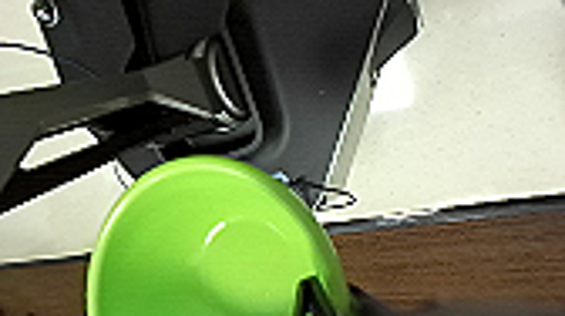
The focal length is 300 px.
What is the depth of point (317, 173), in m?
0.45
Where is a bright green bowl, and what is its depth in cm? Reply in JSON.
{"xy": [213, 240], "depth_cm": 19.5}
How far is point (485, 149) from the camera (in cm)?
67.2
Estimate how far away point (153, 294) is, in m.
0.18
